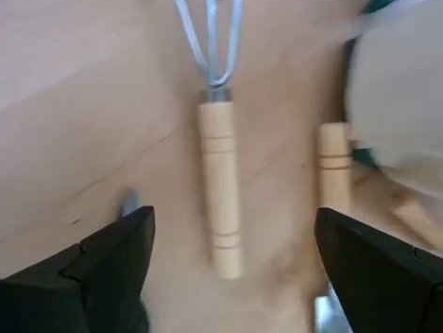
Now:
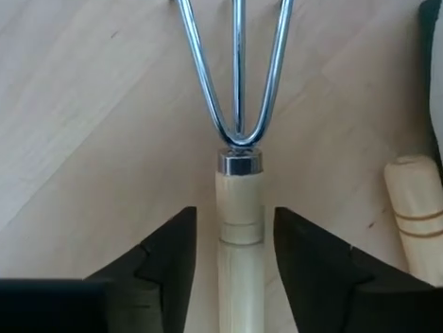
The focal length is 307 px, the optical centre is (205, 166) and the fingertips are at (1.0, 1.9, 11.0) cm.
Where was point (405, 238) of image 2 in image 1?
[322, 171]
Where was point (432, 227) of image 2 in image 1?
[340, 163]
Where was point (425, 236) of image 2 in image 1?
[335, 168]
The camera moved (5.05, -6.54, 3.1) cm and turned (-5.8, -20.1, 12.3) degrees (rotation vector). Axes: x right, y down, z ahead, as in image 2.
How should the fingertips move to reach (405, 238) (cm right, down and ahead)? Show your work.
Same point in image 1: (322, 171)
Lens distortion: small
With the camera's turn undone = (322, 171) rotated by (5.8, 20.1, -12.3) degrees = (467, 92)
Disparity in y = 92 − 238 = -146 px
Pixels from centre = 92 − 166 = -74 px
Depth = (focal length × move down − pixels from centre × move ahead) / disparity = (307 × (-6.54) − (-74) × 3.1) / (-146) = (-2007.78 − (-229.4)) / (-146) = -1778.38 / (-146) = 12.2 cm
Right of the camera = (x − centre x) × depth / focal length = (405 − 205) × 12.2 / 307 = 7.9 cm
Down from the camera = (y − centre y) × depth / focal length = (238 − 166) × 12.2 / 307 = 2.9 cm
Offset = (right, down, depth) − fingertips = (7.9, 2.9, 12.2) − (1.0, 1.9, 11.0) = (6.9, 1.0, 1.2) cm
Between the fingers? no
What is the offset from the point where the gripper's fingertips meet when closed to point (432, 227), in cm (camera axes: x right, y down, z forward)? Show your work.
Same point in image 1: (340, 163)
Lens distortion: small
With the camera's turn undone = (340, 163) rotated by (5.8, 20.1, -12.3) degrees = (493, 76)
Disparity in y = 76 − 227 = -151 px
Pixels from centre = 76 − 166 = -90 px
Depth = (focal length × move down − pixels from centre × move ahead) / disparity = (307 × (-6.54) − (-90) × 3.1) / (-151) = (-2007.78 − (-279)) / (-151) = -1728.78 / (-151) = 11.4 cm
Right of the camera = (x − centre x) × depth / focal length = (432 − 205) × 11.4 / 307 = 8.4 cm
Down from the camera = (y − centre y) × depth / focal length = (227 − 166) × 11.4 / 307 = 2.3 cm
Offset = (right, down, depth) − fingertips = (8.4, 2.3, 11.4) − (1.0, 1.9, 11.0) = (7.4, 0.4, 0.4) cm
Between the fingers? no
